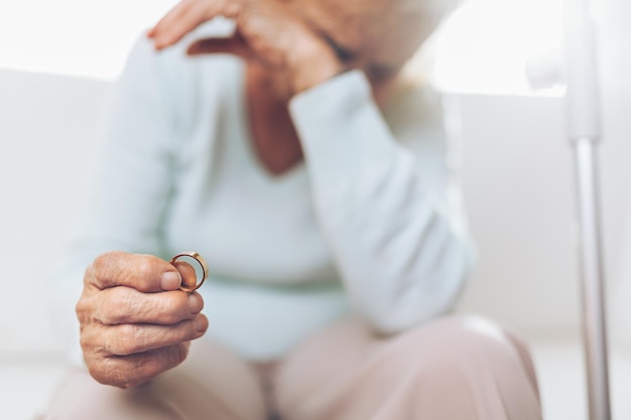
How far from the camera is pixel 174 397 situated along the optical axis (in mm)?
445

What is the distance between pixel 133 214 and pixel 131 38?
26 cm

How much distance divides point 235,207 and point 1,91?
0.33 m

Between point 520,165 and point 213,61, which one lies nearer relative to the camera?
point 213,61

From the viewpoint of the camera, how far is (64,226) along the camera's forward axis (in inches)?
25.5

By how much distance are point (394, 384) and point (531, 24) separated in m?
0.36

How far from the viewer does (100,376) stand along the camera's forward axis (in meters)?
0.36

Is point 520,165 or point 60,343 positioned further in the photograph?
point 520,165

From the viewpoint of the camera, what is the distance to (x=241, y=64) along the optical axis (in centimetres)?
74

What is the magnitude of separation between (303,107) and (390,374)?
25cm

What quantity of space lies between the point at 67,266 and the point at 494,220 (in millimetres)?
909

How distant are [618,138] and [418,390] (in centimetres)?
59

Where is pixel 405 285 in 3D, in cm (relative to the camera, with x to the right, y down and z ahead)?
(9, 8, 65)

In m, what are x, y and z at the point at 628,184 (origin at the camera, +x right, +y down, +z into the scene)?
(0.51, -0.04, 1.05)

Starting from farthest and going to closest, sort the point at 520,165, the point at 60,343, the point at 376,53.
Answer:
the point at 520,165 > the point at 376,53 > the point at 60,343

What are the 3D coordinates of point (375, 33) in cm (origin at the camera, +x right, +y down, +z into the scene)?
(6, -18, 64)

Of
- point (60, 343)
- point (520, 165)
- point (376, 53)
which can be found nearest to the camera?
point (60, 343)

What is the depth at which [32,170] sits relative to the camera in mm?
535

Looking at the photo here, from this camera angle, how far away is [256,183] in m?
0.74

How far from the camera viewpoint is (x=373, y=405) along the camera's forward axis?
54cm

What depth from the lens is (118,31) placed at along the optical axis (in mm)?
426

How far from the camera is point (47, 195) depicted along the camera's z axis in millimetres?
601

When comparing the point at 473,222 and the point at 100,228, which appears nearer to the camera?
the point at 100,228
